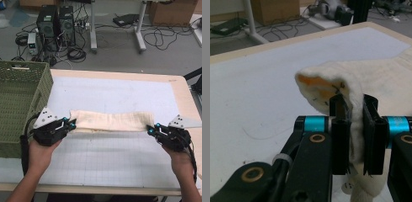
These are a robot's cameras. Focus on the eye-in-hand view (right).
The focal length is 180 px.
### What's the camera's distance to pixel (260, 128)? Reply in plain English.
The distance between the lens and pixel (260, 128) is 26.2 centimetres.

### Depth of pixel (397, 25) from the viewer? Reply in plain English.
Measured from the camera, pixel (397, 25) is 253.3 centimetres away.

### Could you tell me how far apart pixel (243, 83) and pixel (211, 121) really are? Reply in plain English.
distance from pixel (243, 83) to pixel (211, 121) is roughly 9.2 centimetres

### Which of the two, pixel (243, 83) or pixel (391, 20), is further from the camera? Reply in plain English.
Of pixel (243, 83) and pixel (391, 20), the one farther from the camera is pixel (391, 20).

### Tell me how far into the scene pixel (293, 69) sits, measured from the camera. Reply in plain English.
Seen from the camera, pixel (293, 69) lies at a depth of 37.5 centimetres.

### Camera-to-pixel (229, 39) range? Reply in plain English.
From the lens, pixel (229, 39) is about 199.0 centimetres away.

### Camera distance of pixel (211, 121)? Reply in plain English.
Looking through the camera, pixel (211, 121) is about 27.1 centimetres away.

